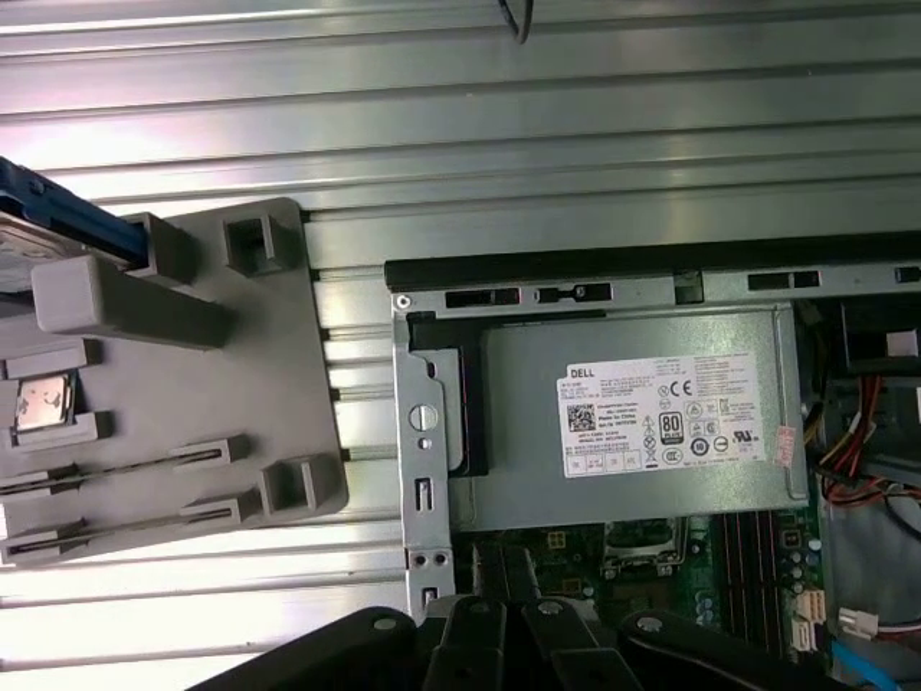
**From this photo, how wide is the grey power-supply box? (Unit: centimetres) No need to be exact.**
Around 8 cm.

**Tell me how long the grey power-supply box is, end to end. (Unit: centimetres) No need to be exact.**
Around 12 cm.

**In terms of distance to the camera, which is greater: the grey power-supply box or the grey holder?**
The grey holder.

